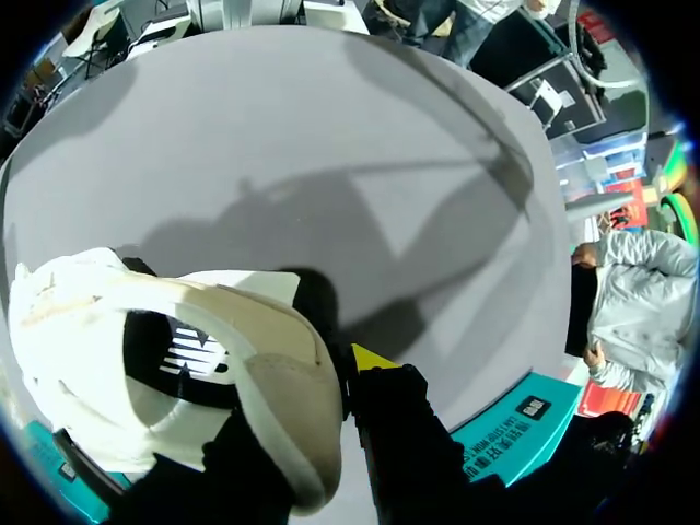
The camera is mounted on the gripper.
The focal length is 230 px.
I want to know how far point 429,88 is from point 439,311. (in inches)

12.2 inches

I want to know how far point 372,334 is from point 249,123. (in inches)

9.3 inches

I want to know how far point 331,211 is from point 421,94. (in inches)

8.9 inches

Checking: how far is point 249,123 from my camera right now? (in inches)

7.2 inches

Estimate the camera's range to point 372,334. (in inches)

8.3 inches

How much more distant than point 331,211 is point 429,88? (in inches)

1.9 inches

